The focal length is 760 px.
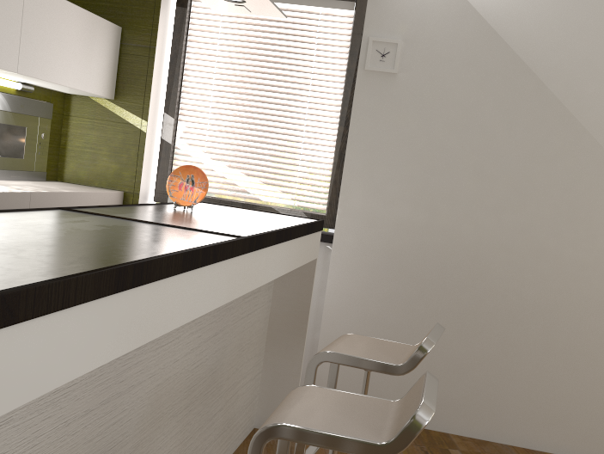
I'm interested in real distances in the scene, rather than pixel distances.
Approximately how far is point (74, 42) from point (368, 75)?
5.26 ft

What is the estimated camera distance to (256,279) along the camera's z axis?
2643mm

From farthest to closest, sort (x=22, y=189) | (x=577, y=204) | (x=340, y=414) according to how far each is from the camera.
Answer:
(x=577, y=204)
(x=22, y=189)
(x=340, y=414)

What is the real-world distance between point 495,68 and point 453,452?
6.83ft

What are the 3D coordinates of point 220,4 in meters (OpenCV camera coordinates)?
(-0.33, -0.91, 3.16)

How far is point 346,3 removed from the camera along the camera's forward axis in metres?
4.59

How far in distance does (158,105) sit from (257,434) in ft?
10.8

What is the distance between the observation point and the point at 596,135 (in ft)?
13.4

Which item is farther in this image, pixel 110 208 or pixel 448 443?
pixel 448 443

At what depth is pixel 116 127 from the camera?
15.5 feet

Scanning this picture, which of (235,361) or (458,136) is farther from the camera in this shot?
(458,136)

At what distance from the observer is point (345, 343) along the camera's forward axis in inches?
114

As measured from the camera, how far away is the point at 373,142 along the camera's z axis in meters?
4.31

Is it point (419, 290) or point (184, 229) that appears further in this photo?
point (419, 290)

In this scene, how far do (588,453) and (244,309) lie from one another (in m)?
2.19

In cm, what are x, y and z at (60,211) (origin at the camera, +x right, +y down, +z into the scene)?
(-78, -5, 248)

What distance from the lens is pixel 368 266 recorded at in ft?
14.3

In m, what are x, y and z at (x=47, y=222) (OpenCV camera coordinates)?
(-0.70, -0.01, 2.12)

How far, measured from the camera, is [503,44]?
164 inches

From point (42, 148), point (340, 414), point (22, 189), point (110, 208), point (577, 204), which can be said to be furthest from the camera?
point (42, 148)

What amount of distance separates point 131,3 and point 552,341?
3.16 metres

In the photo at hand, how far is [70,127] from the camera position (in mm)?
4783

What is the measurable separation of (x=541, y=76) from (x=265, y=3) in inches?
71.7
